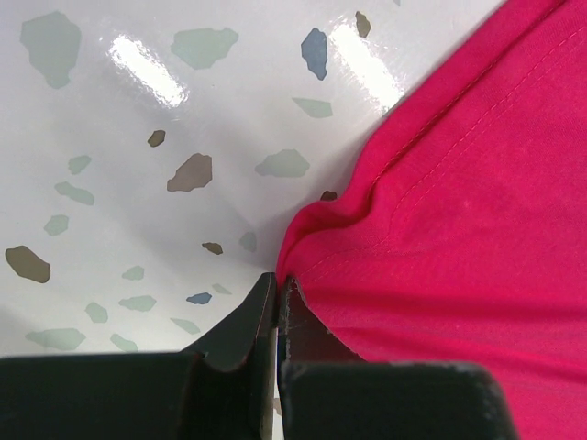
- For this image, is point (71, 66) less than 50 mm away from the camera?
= no
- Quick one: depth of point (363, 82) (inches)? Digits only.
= 5.0
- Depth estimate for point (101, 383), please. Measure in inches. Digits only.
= 1.3
